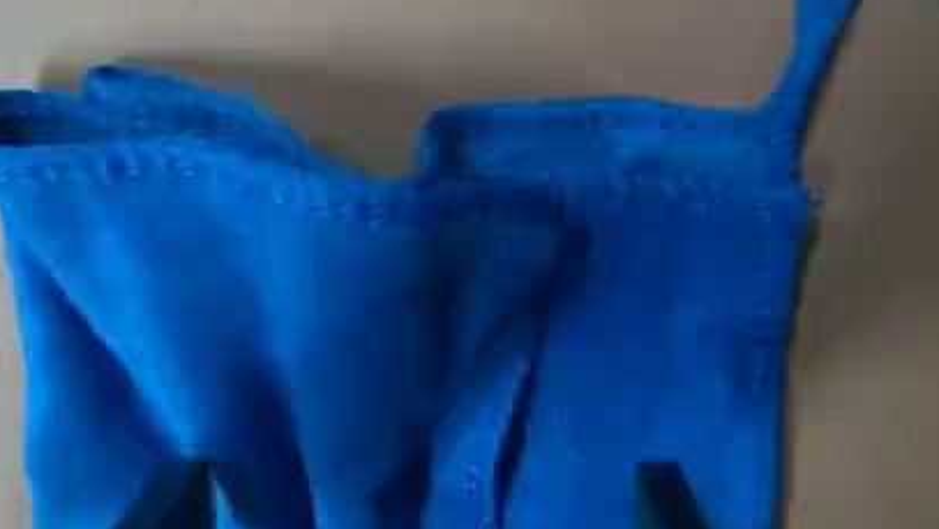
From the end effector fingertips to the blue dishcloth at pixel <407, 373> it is 0.023 meters.
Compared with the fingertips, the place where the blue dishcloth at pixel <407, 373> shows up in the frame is higher.
